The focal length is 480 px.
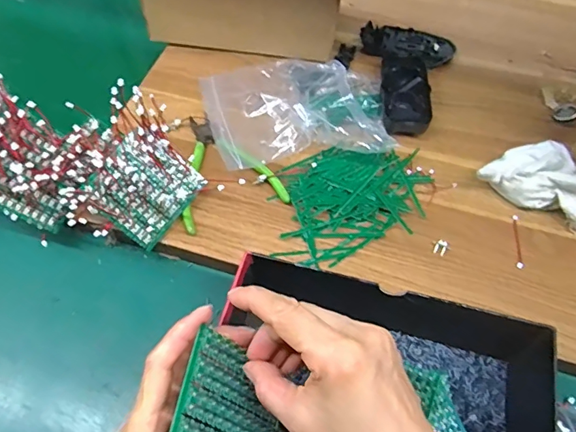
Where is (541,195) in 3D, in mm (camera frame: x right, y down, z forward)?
(241, -19, 458)

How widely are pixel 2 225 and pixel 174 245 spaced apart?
0.192m

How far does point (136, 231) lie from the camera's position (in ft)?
1.436

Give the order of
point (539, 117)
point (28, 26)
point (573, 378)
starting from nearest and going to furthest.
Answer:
1. point (573, 378)
2. point (539, 117)
3. point (28, 26)

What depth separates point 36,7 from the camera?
0.880 meters

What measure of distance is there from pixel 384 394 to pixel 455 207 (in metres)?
0.295

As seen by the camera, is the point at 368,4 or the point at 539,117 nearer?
the point at 539,117

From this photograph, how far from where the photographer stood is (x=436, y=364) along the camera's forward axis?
41.2 centimetres

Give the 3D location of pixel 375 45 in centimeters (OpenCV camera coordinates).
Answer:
(11.0, -21.5, 60.9)

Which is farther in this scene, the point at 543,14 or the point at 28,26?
the point at 28,26

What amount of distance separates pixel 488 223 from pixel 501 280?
61 mm

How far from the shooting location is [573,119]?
536 mm

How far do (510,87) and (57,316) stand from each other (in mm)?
549

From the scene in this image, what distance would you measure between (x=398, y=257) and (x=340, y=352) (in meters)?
0.237

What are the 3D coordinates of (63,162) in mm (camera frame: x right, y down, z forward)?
(-196, -46, 418)

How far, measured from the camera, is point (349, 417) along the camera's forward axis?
224mm

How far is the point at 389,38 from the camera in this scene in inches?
24.18

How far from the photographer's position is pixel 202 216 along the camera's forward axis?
0.470 metres

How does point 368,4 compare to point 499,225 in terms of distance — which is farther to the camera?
point 368,4

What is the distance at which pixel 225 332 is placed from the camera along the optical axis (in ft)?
0.987

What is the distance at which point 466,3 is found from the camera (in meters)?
0.664

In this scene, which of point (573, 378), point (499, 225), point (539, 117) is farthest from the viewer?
point (539, 117)

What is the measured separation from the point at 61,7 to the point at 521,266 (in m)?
0.860
